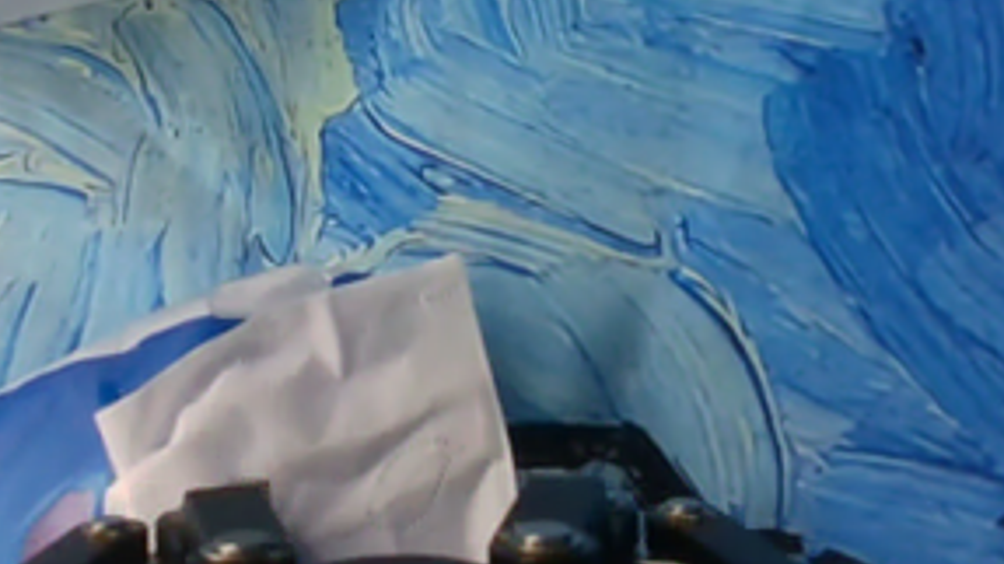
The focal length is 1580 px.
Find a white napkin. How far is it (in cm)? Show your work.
Pixel: (334, 401)
Opposite edges: (108, 497), (499, 402)
Size in pixels = √((499 − 108)² + (497 − 402)²) = 402 px
Real size ≈ 6.3 cm
Depth = focal length × real size ÷ size in pixels = 1580 × 6.3 ÷ 402 = 24.8 cm
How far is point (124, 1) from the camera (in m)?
0.34
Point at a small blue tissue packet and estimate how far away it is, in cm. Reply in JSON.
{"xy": [15, 450], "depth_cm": 27.7}
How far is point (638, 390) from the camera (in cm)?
28.5
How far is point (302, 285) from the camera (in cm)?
27.6
